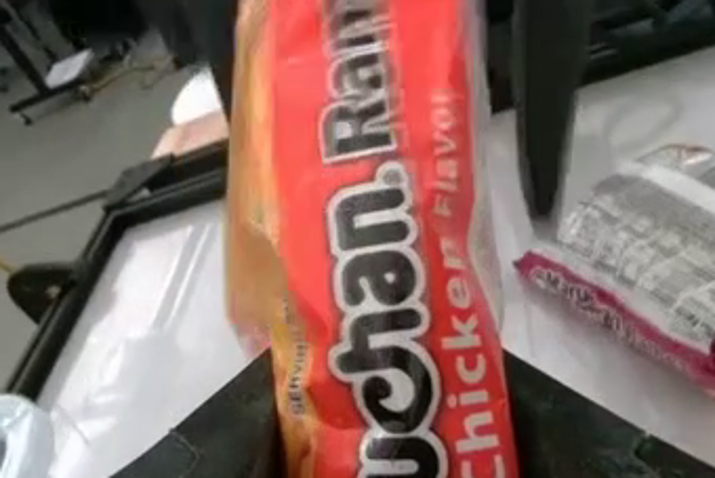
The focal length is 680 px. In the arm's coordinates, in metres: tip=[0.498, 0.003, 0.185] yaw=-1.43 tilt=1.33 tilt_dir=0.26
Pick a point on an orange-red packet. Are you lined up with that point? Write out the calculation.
Orange-red packet: pixel (373, 308)
Spot straight below the gripper: (390, 390)
Gap right in the picture ~ 0.009 m, ignoring height (the point only appears left of the landing spot because of the viewpoint)
Gap up in the picture ~ -0.017 m, ignoring height (the point only appears above the landing spot because of the viewpoint)
Picture right, in the arm's axes = (cos(yaw), sin(yaw)) = (cos(-1.43), sin(-1.43)) = (0.140, -0.990)
Picture up, in the arm's axes = (-sin(yaw), cos(yaw)) = (0.990, 0.140)
Move = gap right * picture right + gap up * picture up = 0.009 * (0.140, -0.990) + (-0.017) * (0.990, 0.140) = (-0.016, -0.011) m
Goal = tip + move = (0.498, 0.003) + (-0.016, -0.011) = (0.482, -0.008) m
Length of the move = sqrt((-0.016)**2 + (-0.011)**2) = 0.019 m
Lined up (within 0.02 m)? 0.019 < 0.02, so yes
